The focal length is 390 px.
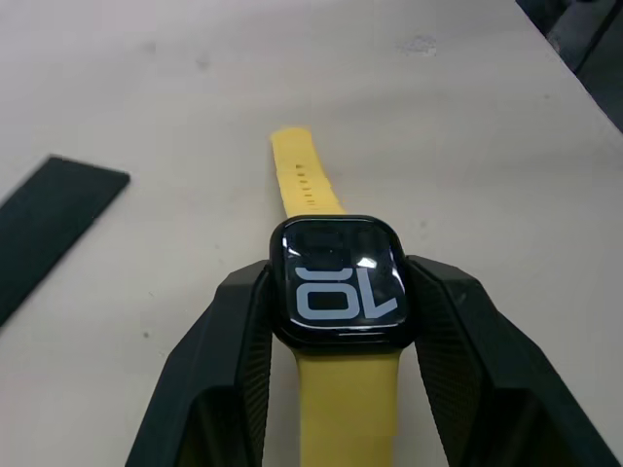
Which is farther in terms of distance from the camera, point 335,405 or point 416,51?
point 416,51

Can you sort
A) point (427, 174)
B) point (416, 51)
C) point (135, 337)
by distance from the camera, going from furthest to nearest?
point (416, 51) > point (427, 174) > point (135, 337)

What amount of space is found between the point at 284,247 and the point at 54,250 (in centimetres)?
12.3

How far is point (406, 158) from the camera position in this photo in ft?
0.581

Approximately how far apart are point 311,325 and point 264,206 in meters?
0.091

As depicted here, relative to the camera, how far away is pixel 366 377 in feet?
0.270

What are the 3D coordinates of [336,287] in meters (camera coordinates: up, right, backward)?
(-0.012, 0.008, -0.091)

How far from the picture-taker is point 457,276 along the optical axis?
80mm

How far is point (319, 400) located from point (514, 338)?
0.133 ft

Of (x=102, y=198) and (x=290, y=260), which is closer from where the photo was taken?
(x=290, y=260)

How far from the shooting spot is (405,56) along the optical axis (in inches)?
9.10

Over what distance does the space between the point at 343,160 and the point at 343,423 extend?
0.123 m

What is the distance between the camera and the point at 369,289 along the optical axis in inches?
3.57

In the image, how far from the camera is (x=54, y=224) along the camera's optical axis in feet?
0.575

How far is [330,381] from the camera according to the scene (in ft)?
0.269

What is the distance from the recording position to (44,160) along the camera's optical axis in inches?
8.21

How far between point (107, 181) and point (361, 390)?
0.535 ft

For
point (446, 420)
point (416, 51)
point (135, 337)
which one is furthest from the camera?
point (416, 51)

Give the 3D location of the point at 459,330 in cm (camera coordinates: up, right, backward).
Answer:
(-1.7, 2.8, -6.7)

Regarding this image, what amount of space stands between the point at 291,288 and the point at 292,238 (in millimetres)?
16

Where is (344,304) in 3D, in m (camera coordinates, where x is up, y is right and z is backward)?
(-0.016, 0.009, -0.088)

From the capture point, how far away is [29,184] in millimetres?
191

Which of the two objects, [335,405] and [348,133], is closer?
[335,405]
